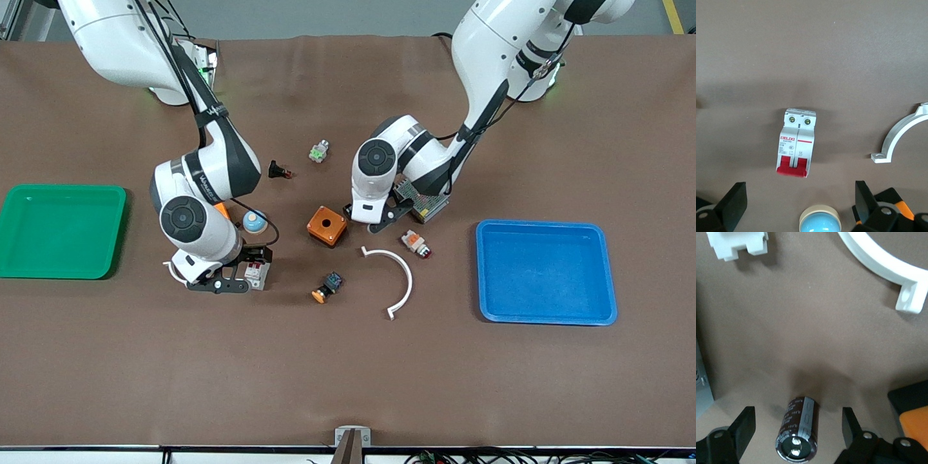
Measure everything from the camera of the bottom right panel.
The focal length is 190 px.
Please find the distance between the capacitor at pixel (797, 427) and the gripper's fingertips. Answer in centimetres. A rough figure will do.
about 4 centimetres
